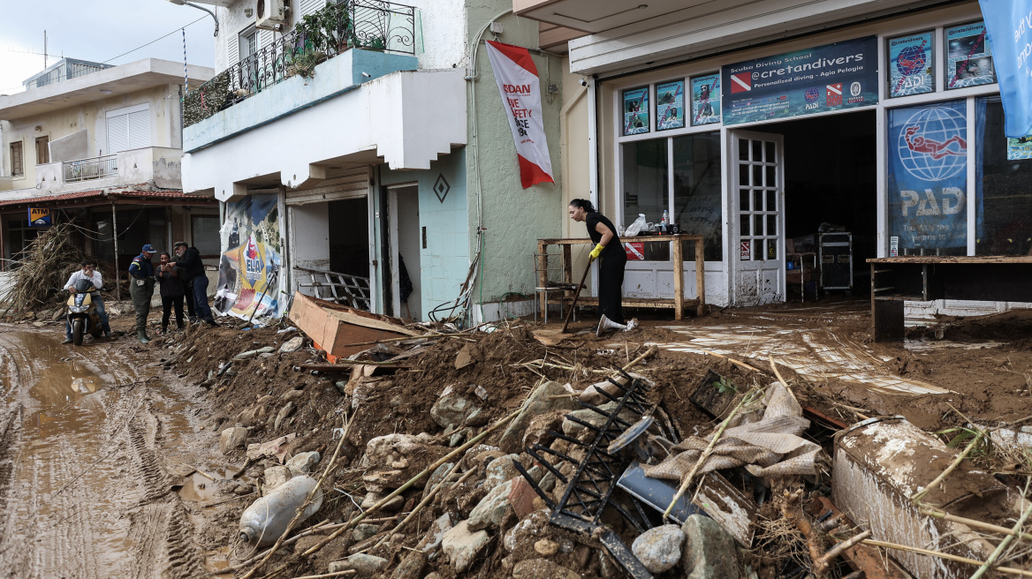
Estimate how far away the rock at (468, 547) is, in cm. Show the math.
Edges: (485, 530), (455, 571)
Physical size ≈ 28.5 cm
Apparent size = √((485 - 455)² + (571 - 530)²) = 51 px
Focal length ≈ 730 px
Depth = focal length · physical size / apparent size = 730 · 28.5 / 51 = 407.9 cm
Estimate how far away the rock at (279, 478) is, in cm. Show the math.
Edges: (262, 489), (291, 471)
Physical size ≈ 27.6 cm
Apparent size = √((291 - 262)² + (489 - 471)²) = 34 px
Depth = focal length · physical size / apparent size = 730 · 27.6 / 34 = 592.6 cm
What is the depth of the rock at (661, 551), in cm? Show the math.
Edges: (631, 548), (680, 548)
Physical size ≈ 23.4 cm
Apparent size = 680 - 631 = 49 px
Depth = focal length · physical size / apparent size = 730 · 23.4 / 49 = 348.6 cm
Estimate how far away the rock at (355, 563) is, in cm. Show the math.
Edges: (332, 562), (385, 568)
Physical size ≈ 32.5 cm
Apparent size = √((385 - 332)² + (568 - 562)²) = 53 px
Depth = focal length · physical size / apparent size = 730 · 32.5 / 53 = 447.6 cm
